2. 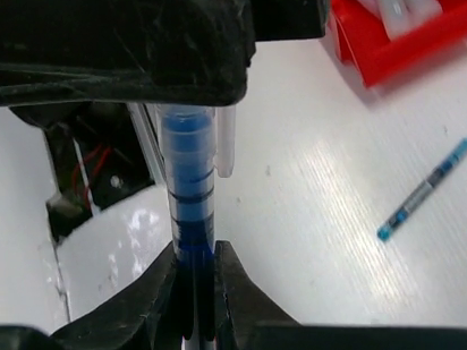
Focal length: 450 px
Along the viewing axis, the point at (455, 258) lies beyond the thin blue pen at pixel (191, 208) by 250 mm.
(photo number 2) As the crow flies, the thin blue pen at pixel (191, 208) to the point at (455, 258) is 317 mm.
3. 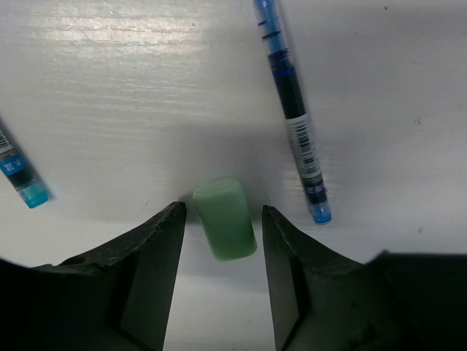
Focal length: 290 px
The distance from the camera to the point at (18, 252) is 163 mm.
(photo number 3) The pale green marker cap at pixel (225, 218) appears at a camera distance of 133 mm.
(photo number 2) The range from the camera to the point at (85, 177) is 487 mm.
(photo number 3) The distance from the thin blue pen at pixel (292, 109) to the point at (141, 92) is 67 mm.
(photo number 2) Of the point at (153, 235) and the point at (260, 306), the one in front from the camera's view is the point at (260, 306).
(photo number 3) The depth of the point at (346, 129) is 133 mm.
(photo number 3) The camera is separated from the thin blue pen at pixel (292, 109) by 125 mm.
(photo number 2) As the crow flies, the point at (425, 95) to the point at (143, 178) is 283 mm.
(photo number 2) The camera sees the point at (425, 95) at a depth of 413 mm.
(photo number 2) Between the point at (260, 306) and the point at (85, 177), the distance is 434 mm.
